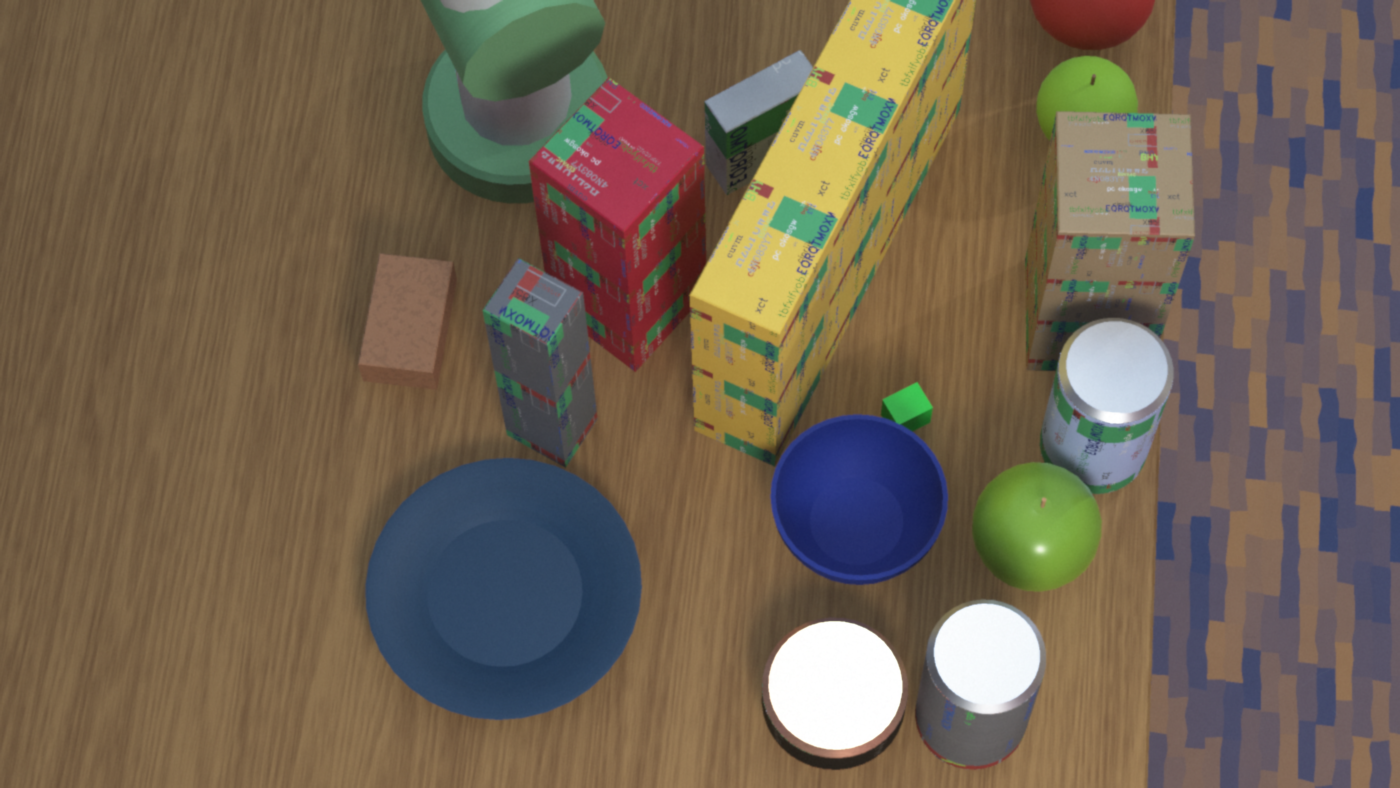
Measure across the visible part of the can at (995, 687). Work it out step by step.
Physical span ≈ 6.4 cm
Edges: (922, 673), (1036, 696)
Apparent span = √((1036 - 922)² + (696 - 673)²) = 116 px
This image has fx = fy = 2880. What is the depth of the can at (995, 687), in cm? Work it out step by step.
Distance = focal length · physical span / apparent span = 2880 · 6.4 / 116 = 158.9 cm
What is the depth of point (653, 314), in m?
1.75
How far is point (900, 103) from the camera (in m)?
1.64
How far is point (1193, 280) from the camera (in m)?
2.58
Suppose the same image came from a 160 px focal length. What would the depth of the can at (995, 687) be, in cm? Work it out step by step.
Distance = focal length · physical span / apparent span = 160 · 6.4 / 116 = 8.8 cm
